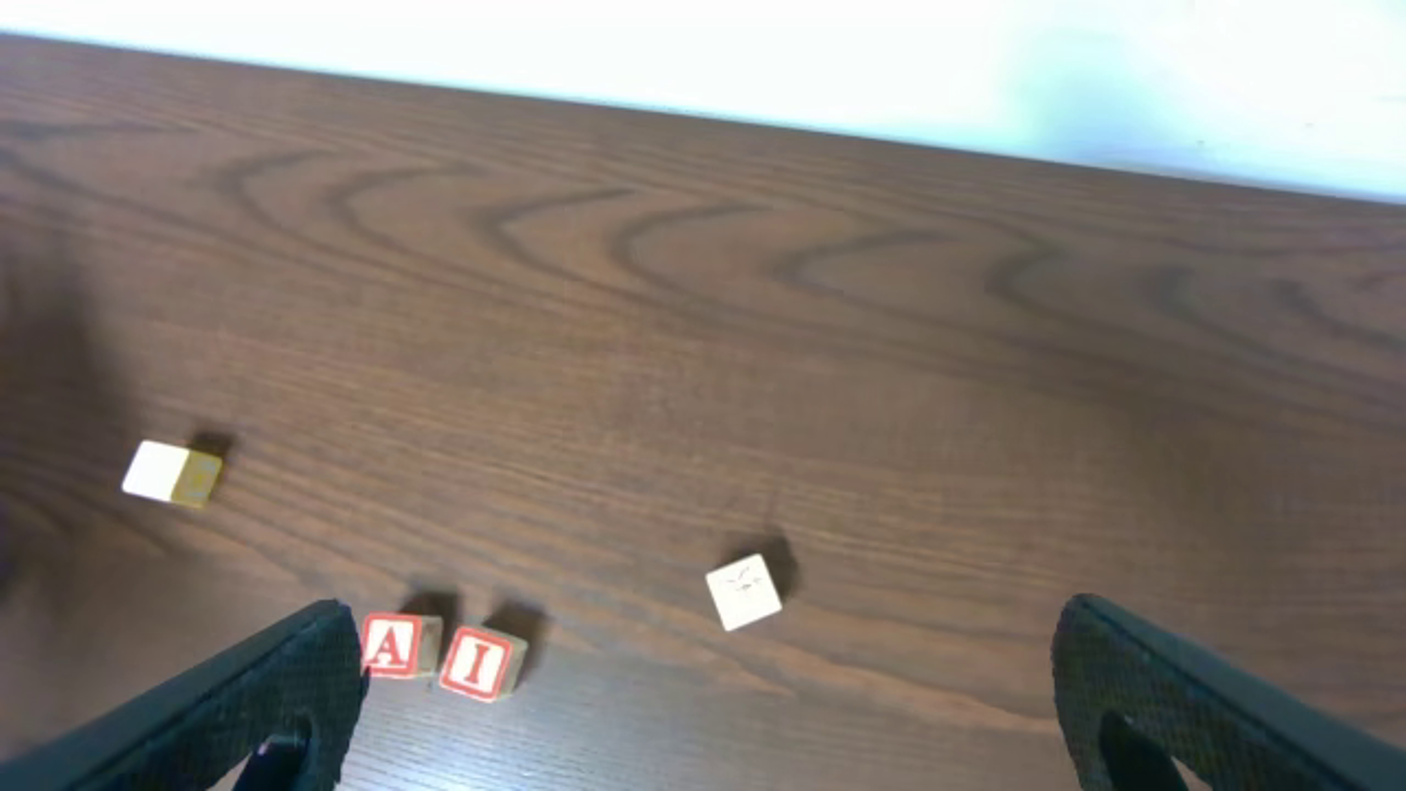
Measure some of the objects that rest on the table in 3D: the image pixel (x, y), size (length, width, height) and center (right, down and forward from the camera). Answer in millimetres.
1. white cube: [168, 473], [36, 32, 31], [-312, 48, 417] mm

